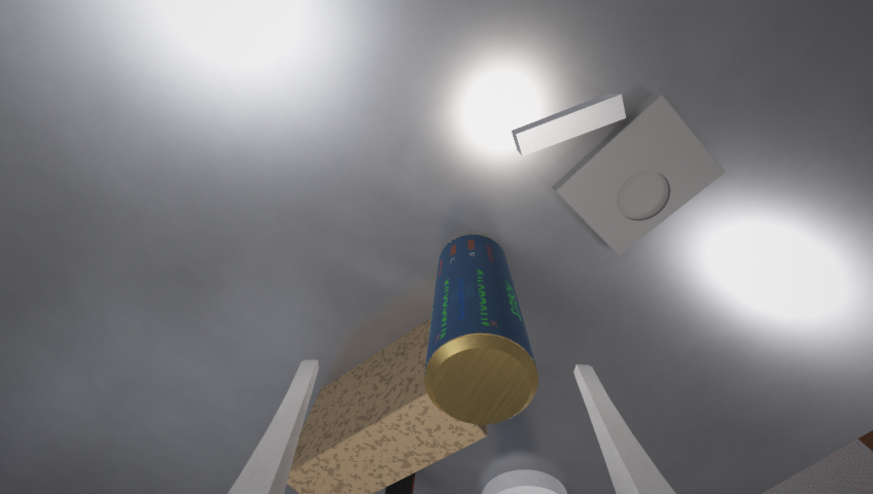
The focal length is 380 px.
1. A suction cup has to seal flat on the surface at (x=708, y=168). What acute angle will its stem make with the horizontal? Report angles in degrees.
90°
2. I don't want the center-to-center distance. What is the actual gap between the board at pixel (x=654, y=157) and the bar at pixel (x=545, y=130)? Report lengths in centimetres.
1 cm
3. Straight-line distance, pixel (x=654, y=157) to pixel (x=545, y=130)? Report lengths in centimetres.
8 cm
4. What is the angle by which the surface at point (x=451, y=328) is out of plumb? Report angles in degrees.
0°
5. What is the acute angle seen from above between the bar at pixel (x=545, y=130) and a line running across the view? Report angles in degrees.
21°
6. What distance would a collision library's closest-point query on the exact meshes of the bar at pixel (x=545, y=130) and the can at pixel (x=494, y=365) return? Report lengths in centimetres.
7 cm
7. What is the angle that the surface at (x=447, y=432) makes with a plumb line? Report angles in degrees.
90°
